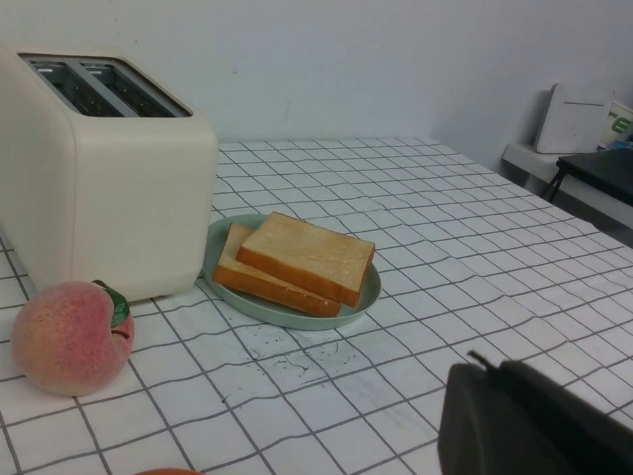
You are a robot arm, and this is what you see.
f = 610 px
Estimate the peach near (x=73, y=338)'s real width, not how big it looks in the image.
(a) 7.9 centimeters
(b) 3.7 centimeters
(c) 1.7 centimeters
a
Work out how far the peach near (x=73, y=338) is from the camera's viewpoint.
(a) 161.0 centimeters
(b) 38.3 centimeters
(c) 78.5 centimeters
b
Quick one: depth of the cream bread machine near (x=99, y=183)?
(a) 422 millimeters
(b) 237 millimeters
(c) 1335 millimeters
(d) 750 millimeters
a
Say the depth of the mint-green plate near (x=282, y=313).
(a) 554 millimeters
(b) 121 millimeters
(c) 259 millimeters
a
